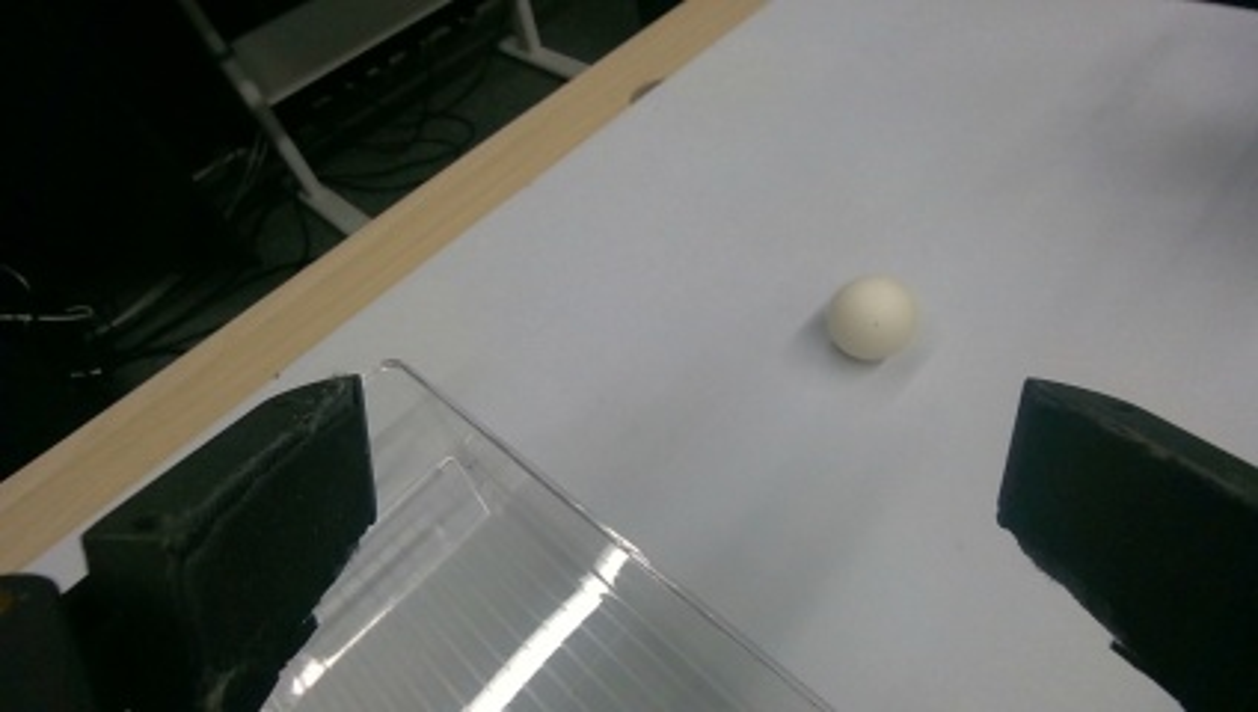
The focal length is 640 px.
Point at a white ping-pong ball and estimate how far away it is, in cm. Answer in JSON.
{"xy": [870, 318], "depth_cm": 28.6}
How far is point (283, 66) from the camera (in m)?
1.502
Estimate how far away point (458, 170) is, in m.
0.490
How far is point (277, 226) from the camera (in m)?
1.620
